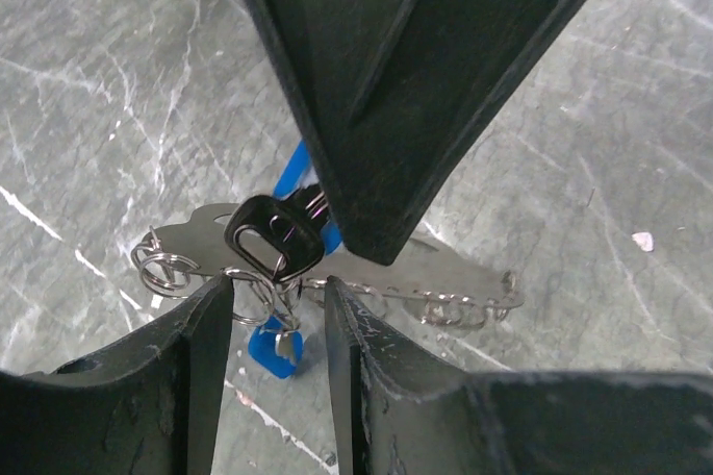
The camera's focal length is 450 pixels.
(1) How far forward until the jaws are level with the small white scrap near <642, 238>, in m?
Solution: 0.053 m
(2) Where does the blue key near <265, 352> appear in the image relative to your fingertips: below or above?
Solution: Below
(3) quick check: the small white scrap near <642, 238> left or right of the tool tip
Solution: Right
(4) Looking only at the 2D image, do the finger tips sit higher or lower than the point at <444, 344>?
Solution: Higher
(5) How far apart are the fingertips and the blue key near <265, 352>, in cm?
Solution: 5.1 cm
